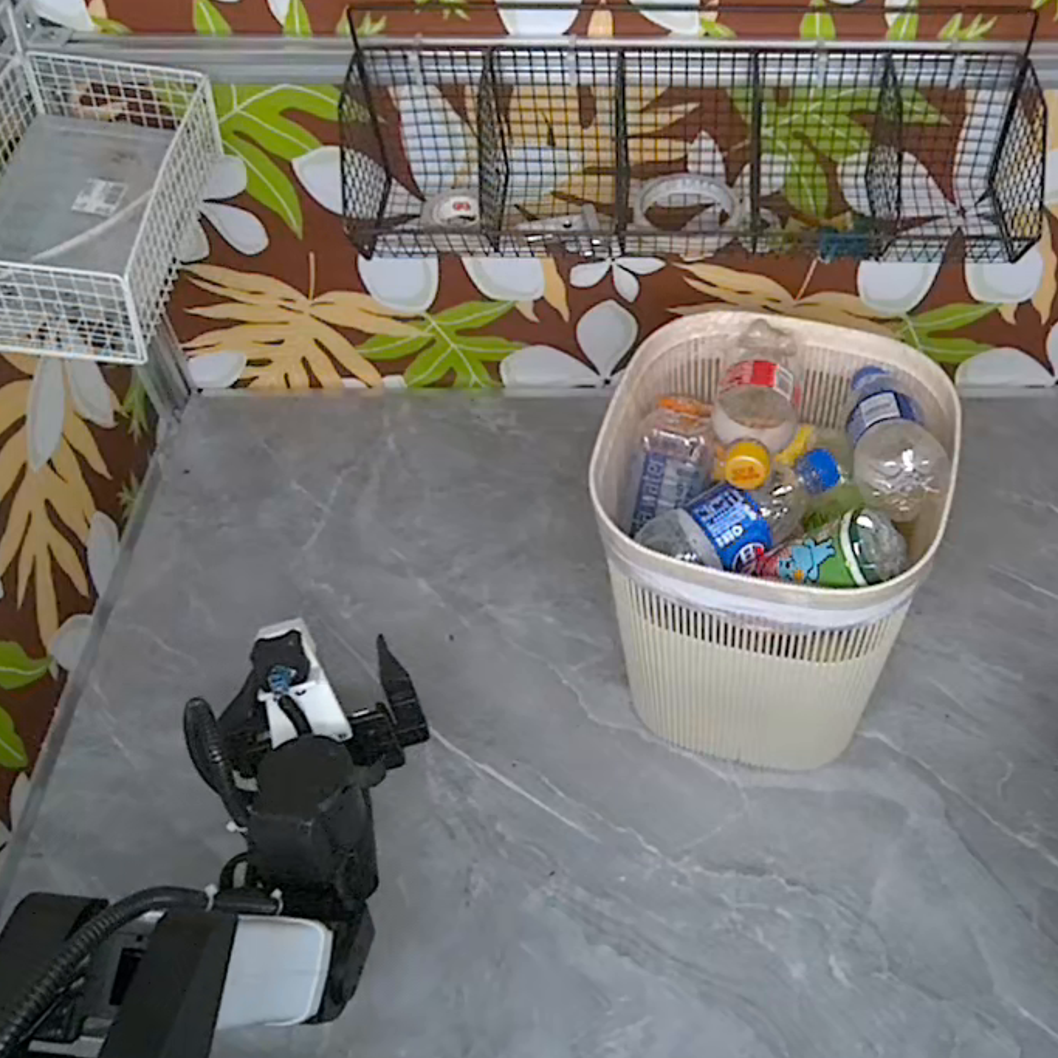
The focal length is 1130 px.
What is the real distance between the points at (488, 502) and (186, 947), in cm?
68.4
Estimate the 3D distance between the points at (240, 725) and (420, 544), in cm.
33.7
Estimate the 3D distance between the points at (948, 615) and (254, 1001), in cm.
68.2
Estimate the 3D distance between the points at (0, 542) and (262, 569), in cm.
22.4
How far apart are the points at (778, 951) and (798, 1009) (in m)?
0.04
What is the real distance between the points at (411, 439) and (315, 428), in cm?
11.1
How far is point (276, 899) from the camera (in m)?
0.66
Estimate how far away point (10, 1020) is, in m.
0.43
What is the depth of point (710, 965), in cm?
86.0
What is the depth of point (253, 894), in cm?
71.7
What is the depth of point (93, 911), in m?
0.51
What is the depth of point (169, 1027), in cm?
45.4
